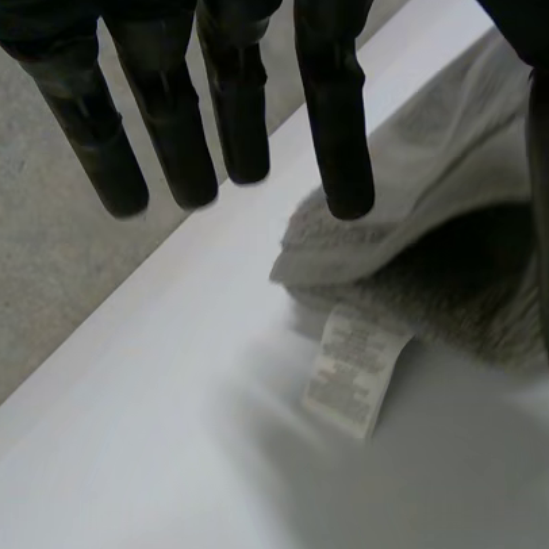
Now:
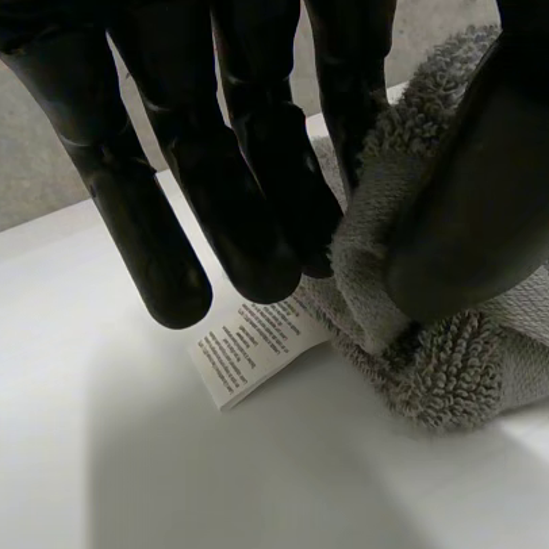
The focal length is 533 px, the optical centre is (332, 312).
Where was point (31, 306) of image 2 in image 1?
[125, 420]
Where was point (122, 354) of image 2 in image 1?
[236, 433]
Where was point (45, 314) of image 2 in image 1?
[142, 423]
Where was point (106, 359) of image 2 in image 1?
[224, 441]
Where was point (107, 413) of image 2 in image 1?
[255, 485]
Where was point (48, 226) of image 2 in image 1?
[85, 341]
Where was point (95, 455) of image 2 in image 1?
[268, 522]
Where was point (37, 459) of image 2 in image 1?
[221, 544]
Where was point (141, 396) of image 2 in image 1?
[275, 461]
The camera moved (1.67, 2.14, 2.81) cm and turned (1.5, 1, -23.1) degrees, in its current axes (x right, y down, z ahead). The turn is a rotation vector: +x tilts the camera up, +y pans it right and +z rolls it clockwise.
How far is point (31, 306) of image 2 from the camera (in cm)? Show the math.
Same point in image 1: (125, 420)
Lens distortion: small
With the camera's turn undone = (125, 420) rotated by (-1.5, -1, 23.1) degrees = (85, 342)
Shift in x = 85 − 31 = 54 px
Pixels from centre = 85 − 332 = -247 px
Depth = (focal length × move right − pixels from centre × move ahead) / shift = (533 × 1.67 − (-247) × 2.81) / 54 = (890.11 − (-694.07)) / 54 = 1584.18 / 54 = 29.3 cm
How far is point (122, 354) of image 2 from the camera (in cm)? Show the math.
Same point in image 1: (236, 433)
Lens distortion: small
With the camera's turn undone = (236, 433) rotated by (-1.5, -1, 23.1) degrees = (183, 398)
Shift in x = 183 − 122 = 61 px
Pixels from centre = 183 − 332 = -149 px
Depth = (focal length × move right − pixels from centre × move ahead) / shift = (533 × 1.67 − (-149) × 2.81) / 61 = (890.11 − (-418.69)) / 61 = 1308.8 / 61 = 21.5 cm
